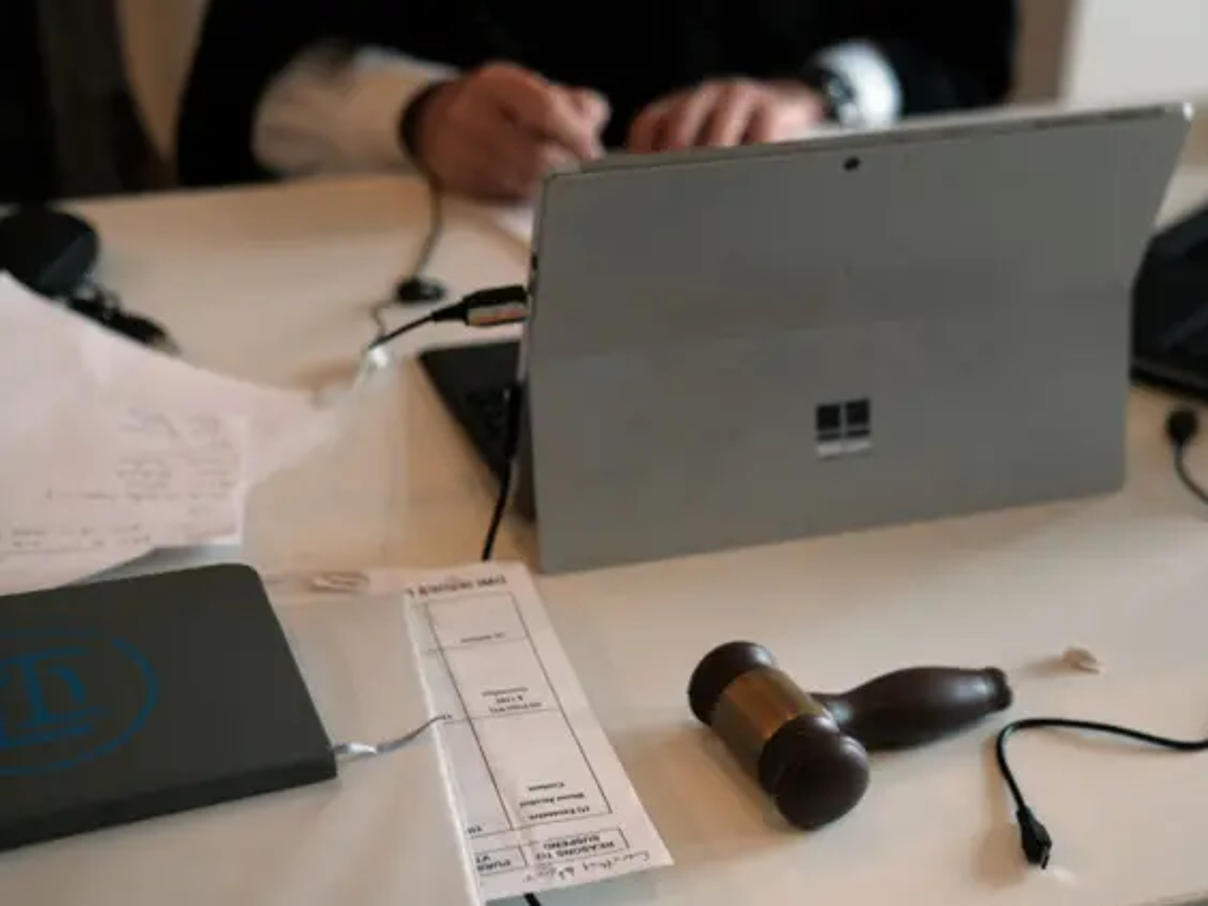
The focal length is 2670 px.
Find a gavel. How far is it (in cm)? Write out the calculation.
Pixel: (829, 725)
Edge pixels: (701, 720), (1009, 703)
Span in the image = sqrt((1009 - 701)**2 + (720 - 703)**2) = 308 px
Physical span ~ 12.7 cm
Depth = focal length * physical span / span in the image = 2670 * 12.7 / 308 = 110.1 cm
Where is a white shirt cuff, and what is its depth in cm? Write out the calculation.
Pixel: (341, 110)
Edge pixels: (253, 144), (450, 67)
Span in the image = sqrt((450 - 253)**2 + (144 - 67)**2) = 212 px
Physical span ~ 14.6 cm
Depth = focal length * physical span / span in the image = 2670 * 14.6 / 212 = 183.9 cm
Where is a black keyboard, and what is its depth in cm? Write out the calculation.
Pixel: (476, 393)
Edge pixels: (461, 348), (502, 470)
Span in the image = sqrt((502 - 461)**2 + (470 - 348)**2) = 129 px
Physical span ~ 6.7 cm
Depth = focal length * physical span / span in the image = 2670 * 6.7 / 129 = 138.7 cm
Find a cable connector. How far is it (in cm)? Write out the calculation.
Pixel: (487, 307)
Edge pixels: (433, 315), (527, 300)
Span in the image = sqrt((527 - 433)**2 + (315 - 300)**2) = 95 px
Physical span ~ 4.5 cm
Depth = focal length * physical span / span in the image = 2670 * 4.5 / 95 = 126.5 cm
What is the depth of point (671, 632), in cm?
119.4
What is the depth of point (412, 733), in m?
1.06
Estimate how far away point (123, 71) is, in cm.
220.9
